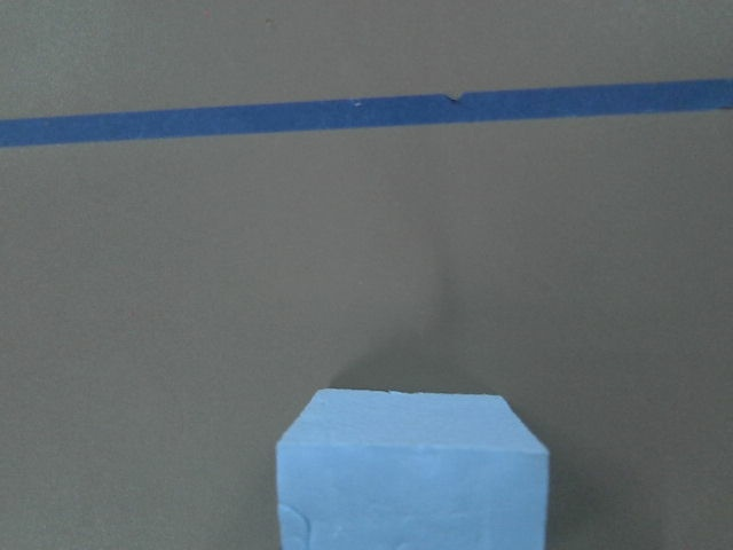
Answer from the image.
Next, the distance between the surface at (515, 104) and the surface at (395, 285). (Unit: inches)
About 2.9 inches, straight-line.

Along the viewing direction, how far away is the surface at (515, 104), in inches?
Depth: 7.0 inches.

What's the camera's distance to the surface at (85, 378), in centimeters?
It's about 19.3 centimeters away.

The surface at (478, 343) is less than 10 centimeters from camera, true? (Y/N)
N

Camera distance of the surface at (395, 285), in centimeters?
Looks like 18.2 centimeters.

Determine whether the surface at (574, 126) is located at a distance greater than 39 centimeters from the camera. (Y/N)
N

